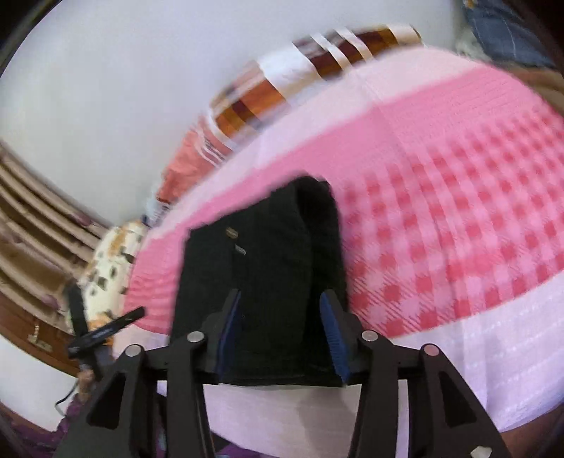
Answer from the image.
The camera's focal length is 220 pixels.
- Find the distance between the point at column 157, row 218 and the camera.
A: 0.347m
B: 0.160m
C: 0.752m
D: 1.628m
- C
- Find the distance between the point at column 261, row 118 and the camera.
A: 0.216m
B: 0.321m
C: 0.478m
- C
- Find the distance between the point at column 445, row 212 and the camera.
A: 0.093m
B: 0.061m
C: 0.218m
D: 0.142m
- D
